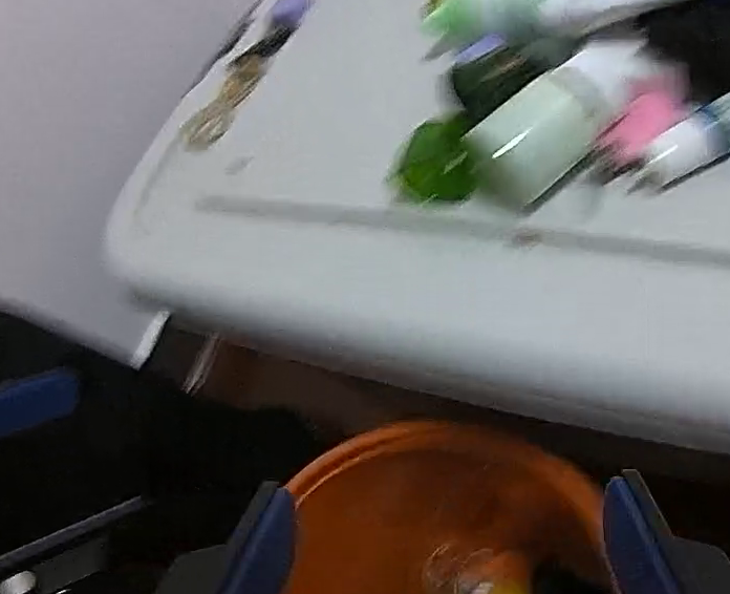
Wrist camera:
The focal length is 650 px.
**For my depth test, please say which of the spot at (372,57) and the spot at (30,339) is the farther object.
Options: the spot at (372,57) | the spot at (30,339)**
the spot at (372,57)

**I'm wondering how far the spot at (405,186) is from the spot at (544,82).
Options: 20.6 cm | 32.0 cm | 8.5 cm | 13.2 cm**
8.5 cm

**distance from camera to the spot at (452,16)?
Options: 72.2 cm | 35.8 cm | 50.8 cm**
35.8 cm

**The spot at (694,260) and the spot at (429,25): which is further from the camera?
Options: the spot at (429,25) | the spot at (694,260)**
the spot at (429,25)

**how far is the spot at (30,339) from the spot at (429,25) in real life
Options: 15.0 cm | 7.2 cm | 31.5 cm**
31.5 cm

